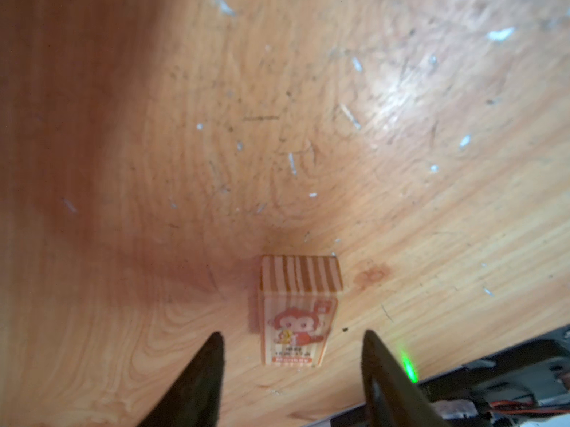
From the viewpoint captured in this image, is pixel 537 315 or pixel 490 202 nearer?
pixel 490 202

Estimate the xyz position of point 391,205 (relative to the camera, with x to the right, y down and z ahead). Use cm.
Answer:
(3.4, -0.3, 7.6)

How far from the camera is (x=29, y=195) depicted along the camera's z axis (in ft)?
0.252

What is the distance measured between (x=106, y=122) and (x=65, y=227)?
45 mm

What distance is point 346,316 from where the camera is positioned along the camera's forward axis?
119mm

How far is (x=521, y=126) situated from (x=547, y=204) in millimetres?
33

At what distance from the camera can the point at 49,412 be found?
8.55 inches

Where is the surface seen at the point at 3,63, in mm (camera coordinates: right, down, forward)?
(-61, -31, 54)

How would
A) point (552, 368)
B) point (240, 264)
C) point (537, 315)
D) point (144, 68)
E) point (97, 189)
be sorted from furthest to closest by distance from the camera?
1. point (552, 368)
2. point (537, 315)
3. point (240, 264)
4. point (97, 189)
5. point (144, 68)

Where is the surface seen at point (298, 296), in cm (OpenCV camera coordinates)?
(0.5, 2.6, 8.2)

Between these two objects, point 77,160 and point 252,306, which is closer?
point 77,160

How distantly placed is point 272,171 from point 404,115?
0.121ft

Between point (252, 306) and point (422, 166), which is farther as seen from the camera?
point (252, 306)

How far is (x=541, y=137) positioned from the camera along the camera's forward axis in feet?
0.204

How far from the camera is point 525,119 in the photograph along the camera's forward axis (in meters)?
0.060

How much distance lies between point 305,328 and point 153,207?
6.7 cm

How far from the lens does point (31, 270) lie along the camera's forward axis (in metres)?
0.100

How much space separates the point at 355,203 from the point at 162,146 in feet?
0.189

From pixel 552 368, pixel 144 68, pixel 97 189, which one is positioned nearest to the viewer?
pixel 144 68

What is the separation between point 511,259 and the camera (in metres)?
0.092

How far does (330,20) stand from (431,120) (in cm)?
3.4

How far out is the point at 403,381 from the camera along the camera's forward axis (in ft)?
0.235

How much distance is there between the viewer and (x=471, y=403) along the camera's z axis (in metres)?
0.174
